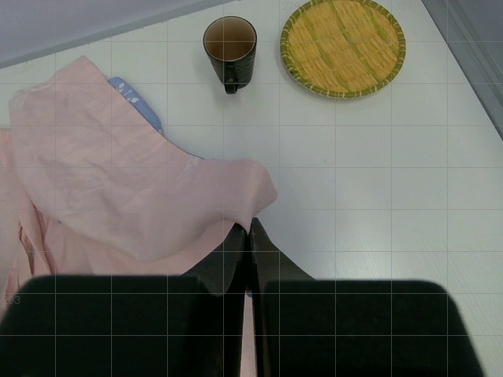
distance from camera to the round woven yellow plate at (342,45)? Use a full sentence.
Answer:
The distance between the camera and the round woven yellow plate at (342,45) comes out to 45.4 centimeters.
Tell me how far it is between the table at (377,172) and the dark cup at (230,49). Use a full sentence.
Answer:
The estimated distance from the dark cup at (230,49) to the table at (377,172) is 26.4 centimeters.
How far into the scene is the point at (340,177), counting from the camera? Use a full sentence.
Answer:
From the viewpoint of this photo, the point at (340,177) is 40.8 centimeters away.
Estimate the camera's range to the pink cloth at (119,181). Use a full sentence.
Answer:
Along the camera's viewing axis, the pink cloth at (119,181) is 41.5 centimeters out.
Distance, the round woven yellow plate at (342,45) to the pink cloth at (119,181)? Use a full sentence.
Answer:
The Euclidean distance from the round woven yellow plate at (342,45) to the pink cloth at (119,181) measures 37.6 centimeters.
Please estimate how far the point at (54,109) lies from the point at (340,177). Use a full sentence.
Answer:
The segment joining the point at (54,109) and the point at (340,177) has a length of 43.3 centimeters.
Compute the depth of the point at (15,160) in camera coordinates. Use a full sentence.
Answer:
Relative to the camera, the point at (15,160) sits at a depth of 43.6 centimeters.
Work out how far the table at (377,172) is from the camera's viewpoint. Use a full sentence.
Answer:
The range from the camera to the table at (377,172) is 40.7 centimeters.
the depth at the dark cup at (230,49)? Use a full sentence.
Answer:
The dark cup at (230,49) appears at a camera distance of 43.0 centimeters.
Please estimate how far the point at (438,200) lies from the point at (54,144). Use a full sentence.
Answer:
The segment joining the point at (438,200) and the point at (54,144) has a length of 53.4 centimeters.
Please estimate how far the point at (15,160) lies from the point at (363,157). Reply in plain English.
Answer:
Straight-line distance, the point at (15,160) to the point at (363,157): 48.8 centimeters.
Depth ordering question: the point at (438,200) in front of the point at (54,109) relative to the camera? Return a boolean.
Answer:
true
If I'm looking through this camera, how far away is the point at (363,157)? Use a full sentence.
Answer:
From where the picture was taken, the point at (363,157) is about 41.4 centimeters away.
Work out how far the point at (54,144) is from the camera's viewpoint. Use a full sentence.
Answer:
Looking through the camera, the point at (54,144) is about 44.2 centimeters away.
